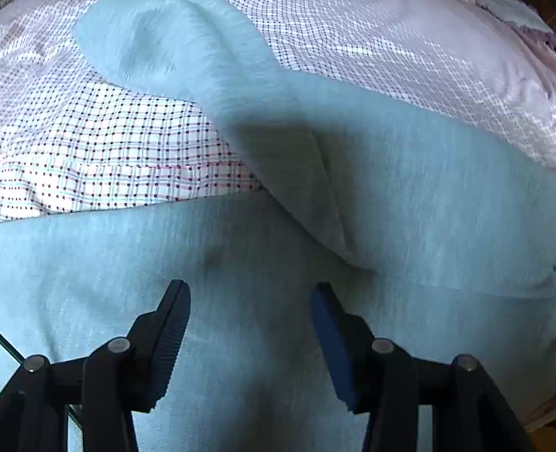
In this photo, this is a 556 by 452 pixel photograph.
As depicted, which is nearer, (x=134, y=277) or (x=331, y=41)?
(x=134, y=277)

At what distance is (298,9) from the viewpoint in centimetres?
29.5

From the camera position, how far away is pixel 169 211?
0.488 feet

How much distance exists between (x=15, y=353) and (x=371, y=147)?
0.247m

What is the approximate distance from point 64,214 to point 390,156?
0.206m

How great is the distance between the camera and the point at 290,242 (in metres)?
0.157

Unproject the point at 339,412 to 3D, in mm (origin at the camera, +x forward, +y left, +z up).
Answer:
(127, -33, -94)

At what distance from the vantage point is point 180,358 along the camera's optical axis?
0.125 metres

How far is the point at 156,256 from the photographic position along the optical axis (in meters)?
0.140

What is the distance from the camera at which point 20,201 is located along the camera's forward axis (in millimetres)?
132

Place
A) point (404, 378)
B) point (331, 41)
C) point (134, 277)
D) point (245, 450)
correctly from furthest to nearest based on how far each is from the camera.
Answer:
point (331, 41) → point (134, 277) → point (245, 450) → point (404, 378)

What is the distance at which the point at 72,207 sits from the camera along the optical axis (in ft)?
0.459

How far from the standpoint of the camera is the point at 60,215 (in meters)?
0.135

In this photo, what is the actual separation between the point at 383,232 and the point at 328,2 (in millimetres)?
355

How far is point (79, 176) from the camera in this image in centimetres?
14.3

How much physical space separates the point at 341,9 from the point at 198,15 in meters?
0.267

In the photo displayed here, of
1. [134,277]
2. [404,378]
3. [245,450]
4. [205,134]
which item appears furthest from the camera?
[205,134]

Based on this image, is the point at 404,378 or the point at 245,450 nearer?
the point at 404,378

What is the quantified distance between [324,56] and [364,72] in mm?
39

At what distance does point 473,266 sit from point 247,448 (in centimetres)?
17.7

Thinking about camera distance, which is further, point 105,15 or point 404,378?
point 105,15

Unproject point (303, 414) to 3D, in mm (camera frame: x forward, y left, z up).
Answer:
(124, -14, -91)

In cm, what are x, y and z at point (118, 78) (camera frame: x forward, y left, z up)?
(17.3, 11.2, 10.5)
